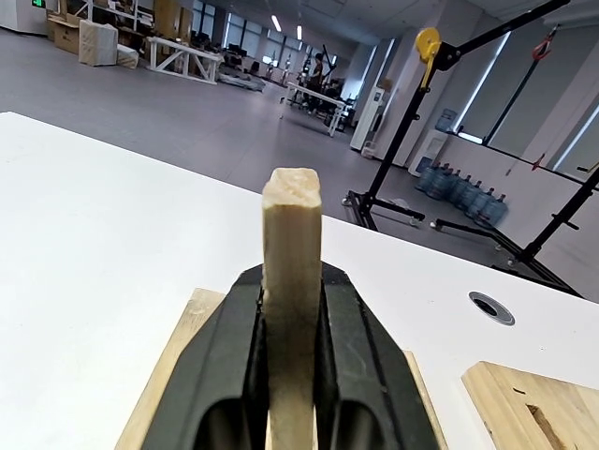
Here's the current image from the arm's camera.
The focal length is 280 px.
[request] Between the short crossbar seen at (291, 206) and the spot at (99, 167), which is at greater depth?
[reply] The spot at (99, 167).
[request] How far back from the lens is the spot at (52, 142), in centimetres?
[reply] Approximately 36.1cm.
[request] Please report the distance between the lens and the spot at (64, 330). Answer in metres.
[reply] Approximately 0.173m.
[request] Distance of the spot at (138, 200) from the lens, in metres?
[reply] Approximately 0.318m.
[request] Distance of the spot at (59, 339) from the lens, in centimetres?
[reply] Approximately 16.8cm.
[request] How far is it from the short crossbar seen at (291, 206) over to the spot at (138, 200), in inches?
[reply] Approximately 12.5in.
